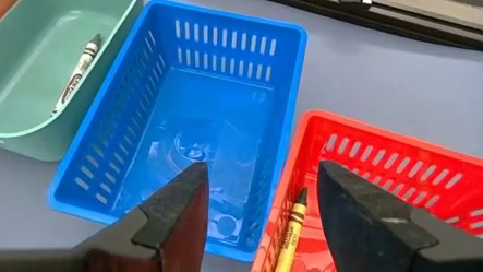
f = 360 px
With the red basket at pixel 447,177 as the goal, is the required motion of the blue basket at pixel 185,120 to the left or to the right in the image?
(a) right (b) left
(a)
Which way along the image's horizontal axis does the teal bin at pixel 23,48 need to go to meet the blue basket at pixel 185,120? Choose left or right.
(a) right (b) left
(a)
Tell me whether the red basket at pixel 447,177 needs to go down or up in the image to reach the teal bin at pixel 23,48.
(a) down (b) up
(b)
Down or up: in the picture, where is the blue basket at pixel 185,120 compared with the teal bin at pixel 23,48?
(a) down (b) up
(a)
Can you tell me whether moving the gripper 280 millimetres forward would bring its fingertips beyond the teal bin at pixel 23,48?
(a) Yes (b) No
(a)
